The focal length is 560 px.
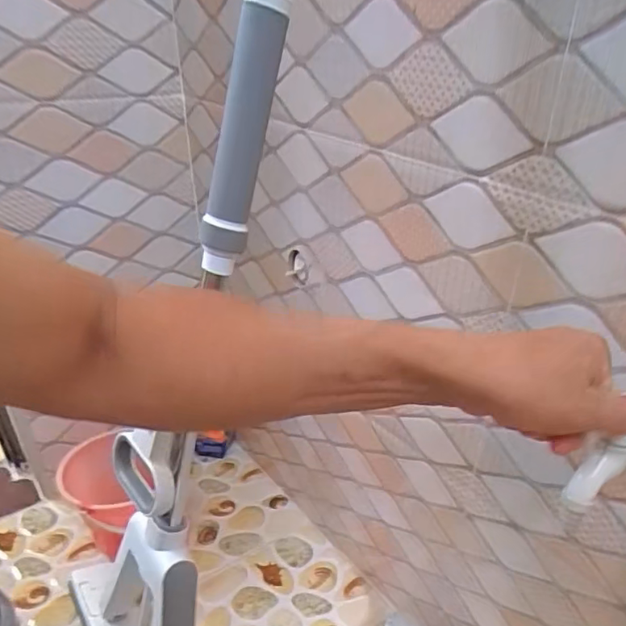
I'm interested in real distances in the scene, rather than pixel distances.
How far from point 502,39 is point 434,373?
26.1 cm

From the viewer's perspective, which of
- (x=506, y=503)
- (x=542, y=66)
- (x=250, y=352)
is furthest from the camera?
(x=506, y=503)

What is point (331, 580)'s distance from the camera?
773 millimetres

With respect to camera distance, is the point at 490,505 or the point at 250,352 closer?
the point at 250,352

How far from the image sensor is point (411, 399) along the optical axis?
334mm

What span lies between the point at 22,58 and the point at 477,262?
609 millimetres

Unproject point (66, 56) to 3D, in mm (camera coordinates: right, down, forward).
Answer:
(-298, -301, 778)

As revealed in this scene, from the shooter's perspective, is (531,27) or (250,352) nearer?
(250,352)

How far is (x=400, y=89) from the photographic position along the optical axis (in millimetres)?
510

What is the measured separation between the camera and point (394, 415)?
621 millimetres

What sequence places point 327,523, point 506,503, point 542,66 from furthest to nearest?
point 327,523 → point 506,503 → point 542,66

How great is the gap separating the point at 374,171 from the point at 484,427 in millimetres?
265

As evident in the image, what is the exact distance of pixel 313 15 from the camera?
60.2 centimetres

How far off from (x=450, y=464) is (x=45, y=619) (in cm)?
60.1

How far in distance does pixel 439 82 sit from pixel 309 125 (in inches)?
7.45

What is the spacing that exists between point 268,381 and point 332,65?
35.9 centimetres

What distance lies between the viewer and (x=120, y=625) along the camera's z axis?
65.1cm

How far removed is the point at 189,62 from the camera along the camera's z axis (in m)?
0.833

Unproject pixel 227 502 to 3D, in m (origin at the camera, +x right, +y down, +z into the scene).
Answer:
(-0.144, 0.328, 0.920)

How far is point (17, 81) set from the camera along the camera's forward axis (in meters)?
0.758

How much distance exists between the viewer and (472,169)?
0.461m

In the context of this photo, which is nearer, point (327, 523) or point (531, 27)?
point (531, 27)

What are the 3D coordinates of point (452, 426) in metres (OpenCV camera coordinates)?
(0.144, 0.118, 0.546)
